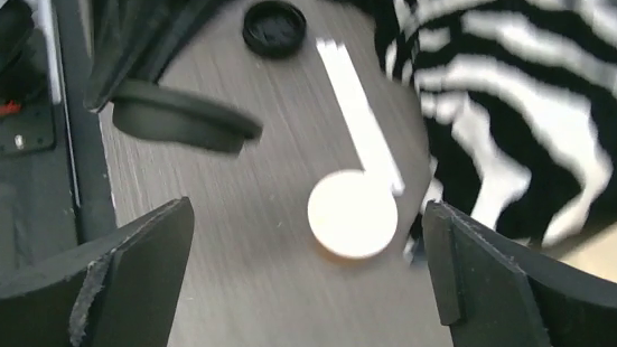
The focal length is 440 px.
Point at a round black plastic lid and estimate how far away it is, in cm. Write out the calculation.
Location: (274, 25)
Opposite edges: (243, 29), (306, 29)
Size in pixels = 306 − 243 = 63 px
Physical size ≈ 8.7 cm
Depth = focal length × physical size ÷ size in pixels = 440 × 8.7 ÷ 63 = 60.8 cm
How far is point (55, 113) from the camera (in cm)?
53.9
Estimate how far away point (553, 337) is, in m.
0.073
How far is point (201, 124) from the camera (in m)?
0.216
